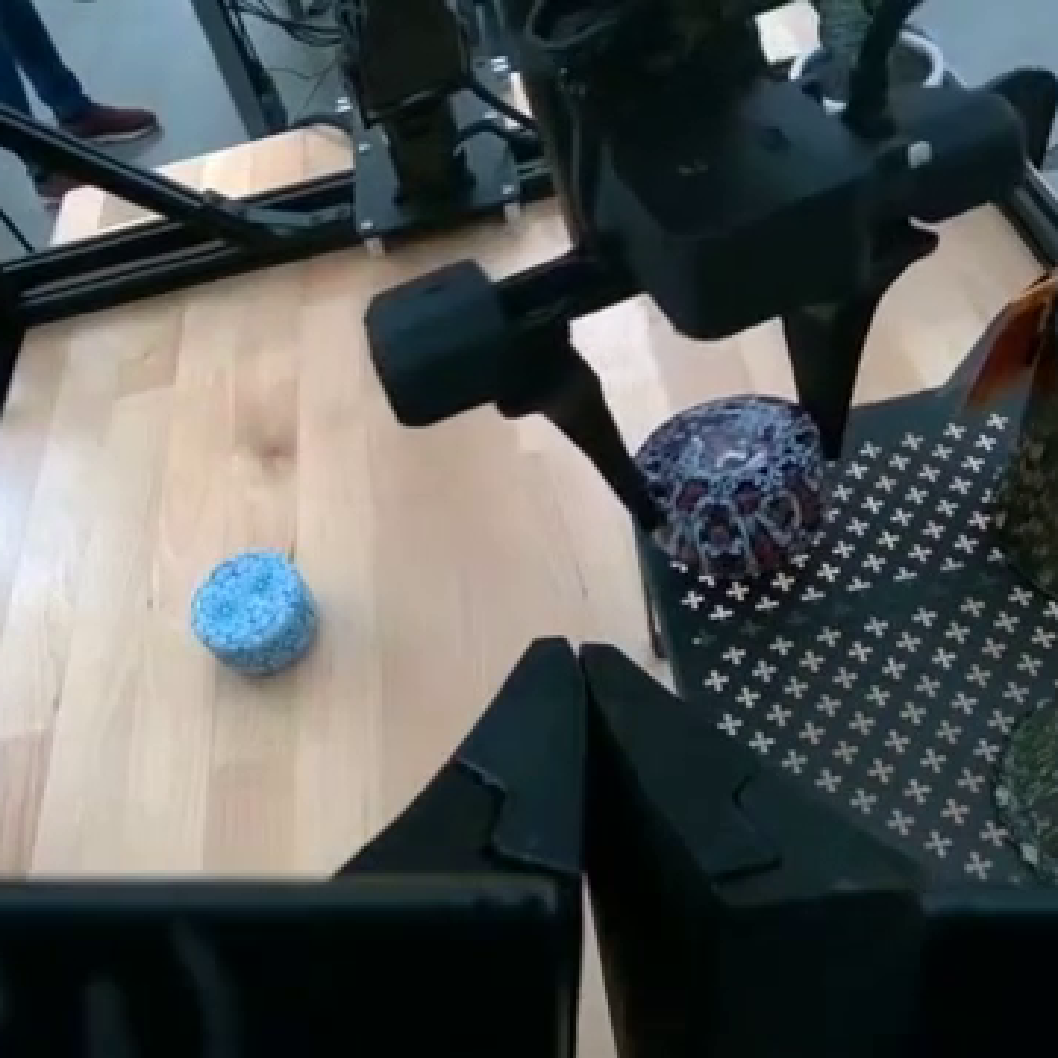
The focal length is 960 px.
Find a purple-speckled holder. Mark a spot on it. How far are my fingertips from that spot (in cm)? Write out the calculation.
Where the fingertips would meet: pixel (585, 686), depth ≈ 10.9 cm
Purple-speckled holder: pixel (727, 459), depth ≈ 30.9 cm
Ahead = object depth - fingertip depth = 30.9 - 10.9 = 20.0 cm
Right of the fingertips ≈ 6.6 cm
Down from the fingertips ≈ -3.9 cm
Straight-line distance = sqrt(ahead^2 + right^2 + down^2) = sqrt(20.0^2 + 6.6^2 + (-3.9)^2) = 21.4 cm
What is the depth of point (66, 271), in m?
0.763
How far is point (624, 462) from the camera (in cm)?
30.1
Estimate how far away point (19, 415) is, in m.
0.694
